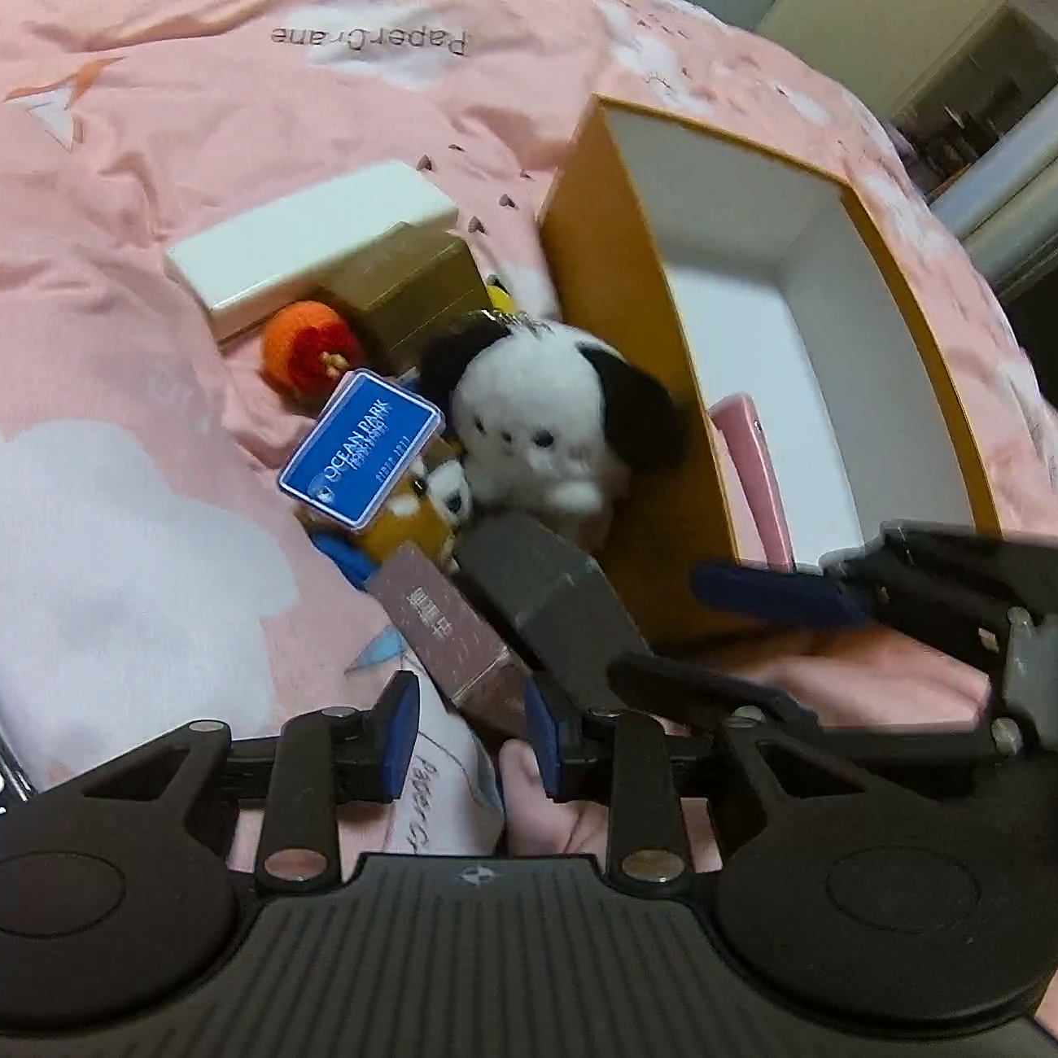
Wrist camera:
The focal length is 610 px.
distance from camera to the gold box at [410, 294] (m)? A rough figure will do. 0.25 metres
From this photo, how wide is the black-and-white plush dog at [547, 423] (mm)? 101 millimetres
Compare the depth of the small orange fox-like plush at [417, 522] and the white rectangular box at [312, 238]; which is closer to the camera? the small orange fox-like plush
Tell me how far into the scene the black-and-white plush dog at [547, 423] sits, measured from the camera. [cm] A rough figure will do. 22 centimetres
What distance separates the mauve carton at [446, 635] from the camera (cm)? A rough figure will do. 19 centimetres
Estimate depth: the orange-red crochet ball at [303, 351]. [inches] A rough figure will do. 9 inches
